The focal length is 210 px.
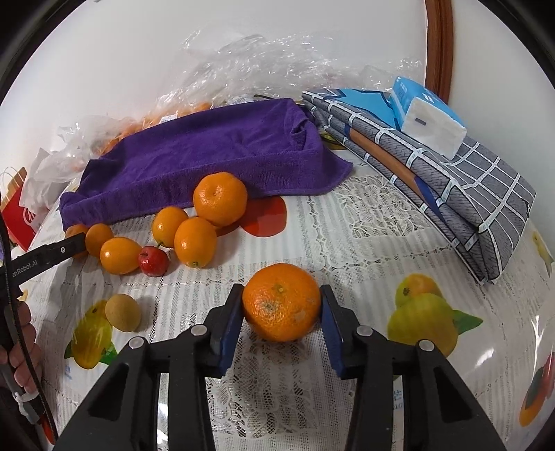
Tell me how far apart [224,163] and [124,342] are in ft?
0.535

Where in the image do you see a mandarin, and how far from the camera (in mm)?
(282, 301), 94 mm

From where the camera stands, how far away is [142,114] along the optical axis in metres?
0.389

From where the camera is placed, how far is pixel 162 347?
0.064 metres

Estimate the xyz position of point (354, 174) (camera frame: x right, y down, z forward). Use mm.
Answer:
(75, -63, 204)

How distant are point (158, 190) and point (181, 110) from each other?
10.94 inches

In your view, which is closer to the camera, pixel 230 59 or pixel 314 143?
pixel 314 143

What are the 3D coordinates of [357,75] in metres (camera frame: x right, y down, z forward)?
(0.164, -0.348, 0.346)

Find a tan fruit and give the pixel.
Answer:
(122, 312)

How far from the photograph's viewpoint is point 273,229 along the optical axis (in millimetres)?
167

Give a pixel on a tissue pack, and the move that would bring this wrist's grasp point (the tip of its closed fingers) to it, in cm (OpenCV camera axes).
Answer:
[428,116], offset (17.5, -17.9, 5.2)

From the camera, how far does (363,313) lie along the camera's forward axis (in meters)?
0.116

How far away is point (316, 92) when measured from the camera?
0.254 meters

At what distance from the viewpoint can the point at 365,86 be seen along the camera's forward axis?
0.348m

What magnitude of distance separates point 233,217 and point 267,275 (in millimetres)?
70

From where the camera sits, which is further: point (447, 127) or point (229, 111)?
point (229, 111)

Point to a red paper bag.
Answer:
[19,212]

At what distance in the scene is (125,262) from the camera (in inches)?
5.32

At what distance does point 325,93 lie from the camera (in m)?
0.257

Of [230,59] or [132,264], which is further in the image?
[230,59]

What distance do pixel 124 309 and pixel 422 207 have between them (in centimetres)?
24.7
